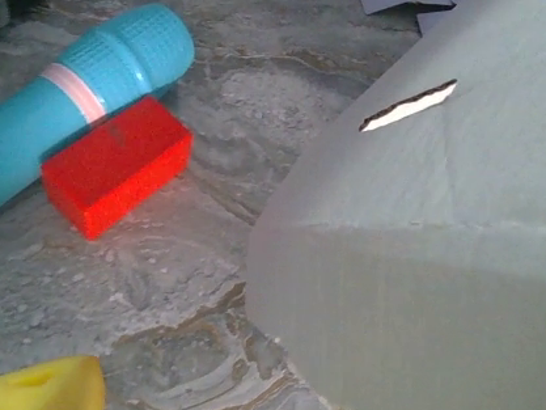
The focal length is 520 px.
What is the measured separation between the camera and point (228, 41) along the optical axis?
0.300 m

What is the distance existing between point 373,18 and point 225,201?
7.01 inches

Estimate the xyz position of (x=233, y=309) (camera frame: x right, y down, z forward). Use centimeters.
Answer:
(-1.7, 4.6, 22.6)

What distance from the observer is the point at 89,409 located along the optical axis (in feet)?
0.286

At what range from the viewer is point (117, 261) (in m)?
0.223

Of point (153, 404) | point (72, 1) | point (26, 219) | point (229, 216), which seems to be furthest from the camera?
point (72, 1)

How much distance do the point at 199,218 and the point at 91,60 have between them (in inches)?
3.36

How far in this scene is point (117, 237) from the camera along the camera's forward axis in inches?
8.97

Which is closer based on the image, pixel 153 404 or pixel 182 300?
pixel 153 404

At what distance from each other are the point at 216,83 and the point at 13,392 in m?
0.230

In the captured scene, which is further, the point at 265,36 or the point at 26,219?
the point at 265,36

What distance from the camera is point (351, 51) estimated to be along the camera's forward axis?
0.322m

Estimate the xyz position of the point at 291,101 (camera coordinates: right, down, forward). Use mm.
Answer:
(10, -59, 291)

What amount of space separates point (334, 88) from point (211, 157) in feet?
0.302

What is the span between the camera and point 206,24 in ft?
0.991

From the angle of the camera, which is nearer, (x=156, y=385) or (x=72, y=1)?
(x=156, y=385)

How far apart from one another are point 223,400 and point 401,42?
24.9 centimetres

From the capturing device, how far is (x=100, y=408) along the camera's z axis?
9.4cm

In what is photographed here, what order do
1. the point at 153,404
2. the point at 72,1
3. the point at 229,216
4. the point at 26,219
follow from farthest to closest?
the point at 72,1
the point at 229,216
the point at 26,219
the point at 153,404

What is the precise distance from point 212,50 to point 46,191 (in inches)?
5.09

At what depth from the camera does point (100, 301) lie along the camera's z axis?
213 millimetres

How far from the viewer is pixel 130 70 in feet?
0.733

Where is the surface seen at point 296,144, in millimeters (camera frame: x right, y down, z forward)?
(13, -33, 278)
